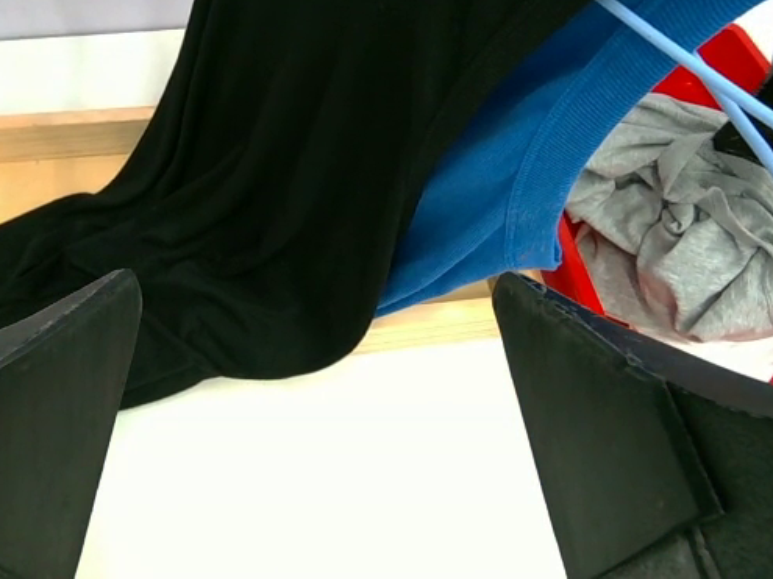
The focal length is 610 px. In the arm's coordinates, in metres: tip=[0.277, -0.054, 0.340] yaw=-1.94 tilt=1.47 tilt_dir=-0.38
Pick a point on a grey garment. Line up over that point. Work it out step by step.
Grey garment: pixel (694, 244)
Going straight down, the gripper lands at: (298, 510)
Gap right in the picture ≈ 0.278 m
Gap up in the picture ≈ 0.160 m
Picture right, in the arm's axes = (cos(yaw), sin(yaw)) = (cos(-1.94), sin(-1.94)) = (-0.361, -0.933)
Picture up, in the arm's axes = (-sin(yaw), cos(yaw)) = (0.933, -0.361)
Move = gap right * picture right + gap up * picture up = 0.278 * (-0.361, -0.933) + 0.160 * (0.933, -0.361) = (0.049, -0.317) m
Goal = tip + move = (0.277, -0.054) + (0.049, -0.317) = (0.326, -0.371) m
Length of the move = sqrt(0.049^2 + (-0.317)^2) = 0.321 m
Lined up before moving (within 0.02 m)? 0.321 >= 0.02, so no
